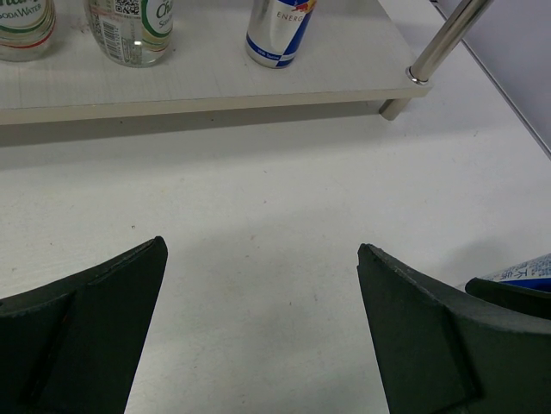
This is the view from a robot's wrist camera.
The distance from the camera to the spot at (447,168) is 436 mm.
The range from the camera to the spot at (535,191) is 468 mm.
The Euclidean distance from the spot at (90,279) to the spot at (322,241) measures 257 mm.
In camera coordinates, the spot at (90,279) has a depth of 97 mm.
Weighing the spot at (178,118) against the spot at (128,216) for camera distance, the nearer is the spot at (128,216).
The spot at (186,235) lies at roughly 297 mm from the camera.
